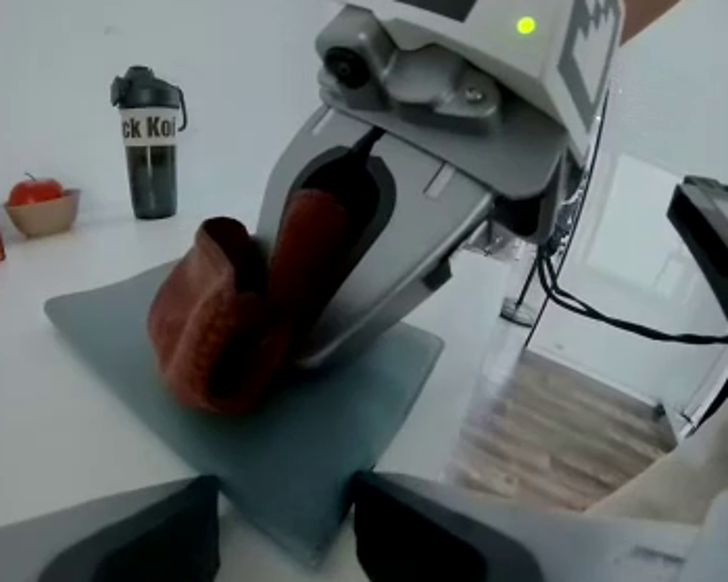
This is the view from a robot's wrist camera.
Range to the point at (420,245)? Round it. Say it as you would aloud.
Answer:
eleven centimetres
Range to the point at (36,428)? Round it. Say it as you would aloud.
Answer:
eight centimetres
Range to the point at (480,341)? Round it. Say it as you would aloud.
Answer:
twenty-five centimetres
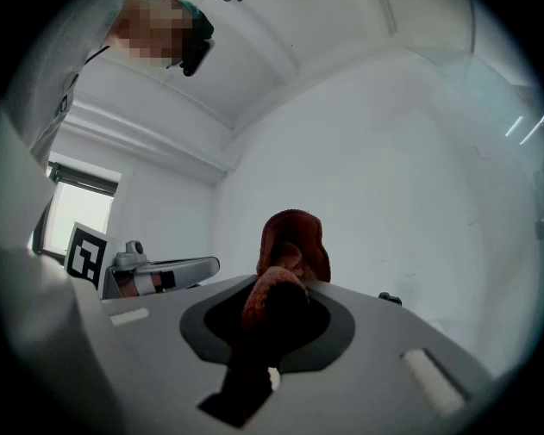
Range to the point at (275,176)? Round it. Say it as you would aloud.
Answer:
ninety-two centimetres
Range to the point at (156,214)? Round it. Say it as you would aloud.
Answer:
one hundred one centimetres
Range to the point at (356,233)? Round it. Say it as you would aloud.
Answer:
fifty-five centimetres
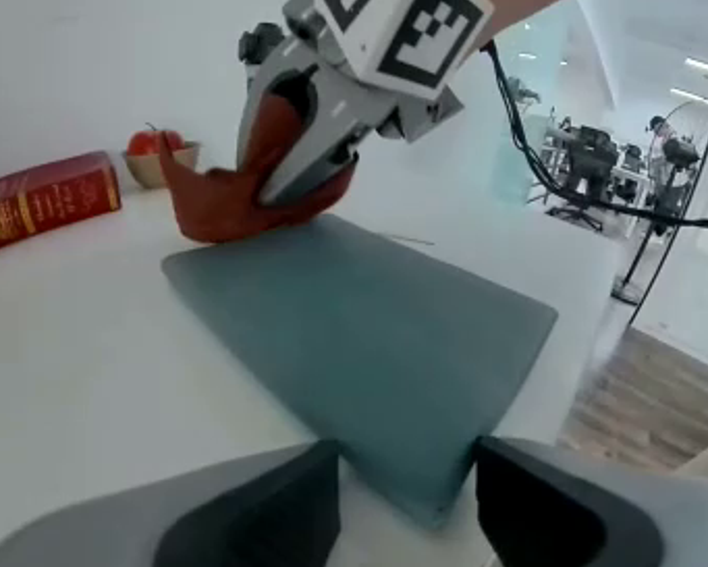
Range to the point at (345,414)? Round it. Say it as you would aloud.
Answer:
twelve centimetres
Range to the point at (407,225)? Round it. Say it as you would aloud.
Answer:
thirty-three centimetres
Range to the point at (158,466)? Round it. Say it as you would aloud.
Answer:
ten centimetres
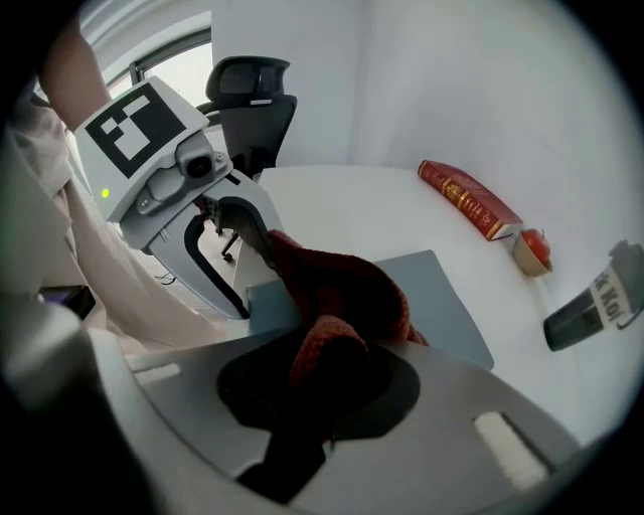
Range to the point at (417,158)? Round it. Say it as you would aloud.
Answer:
fifty-four centimetres
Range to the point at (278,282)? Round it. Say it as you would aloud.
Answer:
fifteen centimetres
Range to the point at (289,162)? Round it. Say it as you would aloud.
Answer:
one hundred twenty-two centimetres
